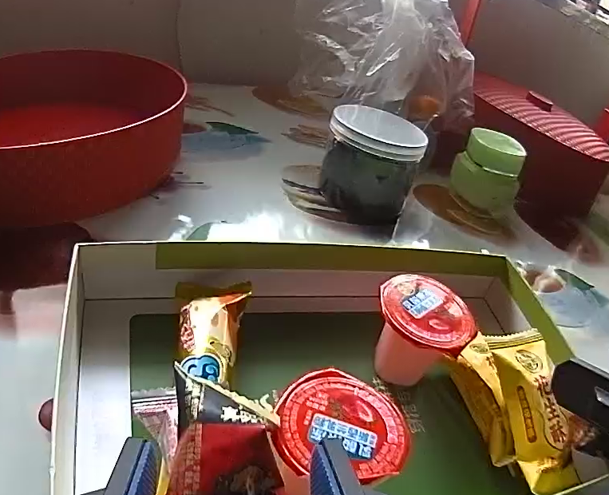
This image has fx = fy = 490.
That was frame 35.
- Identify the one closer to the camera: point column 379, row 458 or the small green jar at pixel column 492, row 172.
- point column 379, row 458
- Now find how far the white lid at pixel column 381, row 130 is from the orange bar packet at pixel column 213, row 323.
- 19.8 centimetres
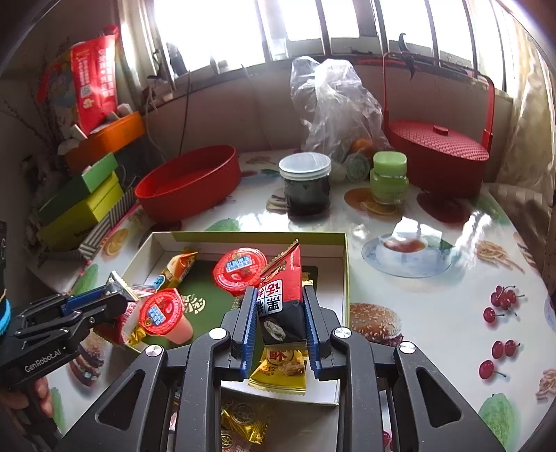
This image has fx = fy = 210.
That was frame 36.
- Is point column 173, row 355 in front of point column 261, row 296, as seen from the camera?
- yes
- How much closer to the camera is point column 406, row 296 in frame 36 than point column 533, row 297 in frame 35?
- 9.2 centimetres
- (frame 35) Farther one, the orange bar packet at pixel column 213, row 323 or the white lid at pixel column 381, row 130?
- the white lid
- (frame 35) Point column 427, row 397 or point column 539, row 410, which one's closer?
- point column 539, row 410
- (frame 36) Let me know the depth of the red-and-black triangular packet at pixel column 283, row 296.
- 10.4 centimetres
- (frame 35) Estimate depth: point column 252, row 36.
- 51.2 centimetres
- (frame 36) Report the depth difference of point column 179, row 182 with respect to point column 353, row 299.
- 26.8 centimetres
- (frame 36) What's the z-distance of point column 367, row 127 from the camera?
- 29.1 centimetres
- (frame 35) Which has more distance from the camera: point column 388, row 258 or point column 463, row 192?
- point column 463, row 192
